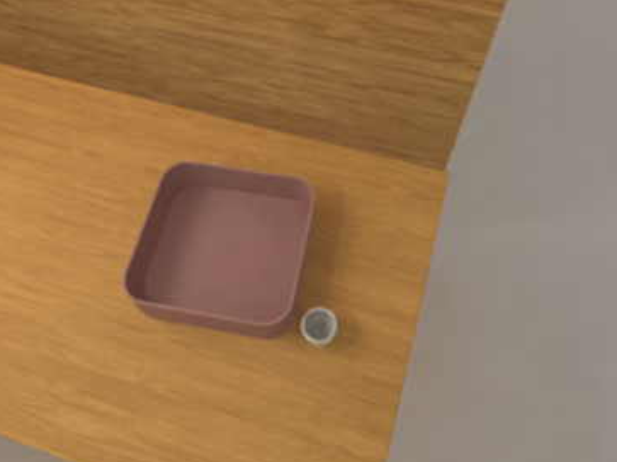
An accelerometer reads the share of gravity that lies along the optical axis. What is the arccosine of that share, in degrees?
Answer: 26°
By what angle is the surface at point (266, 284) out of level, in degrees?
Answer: 0°
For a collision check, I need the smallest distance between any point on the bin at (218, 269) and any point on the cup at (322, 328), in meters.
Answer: 0.021 meters
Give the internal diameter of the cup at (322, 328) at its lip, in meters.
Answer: 0.052 meters
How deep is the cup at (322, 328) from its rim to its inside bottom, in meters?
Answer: 0.055 meters
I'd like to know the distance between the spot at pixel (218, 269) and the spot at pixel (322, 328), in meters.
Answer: 0.225 meters
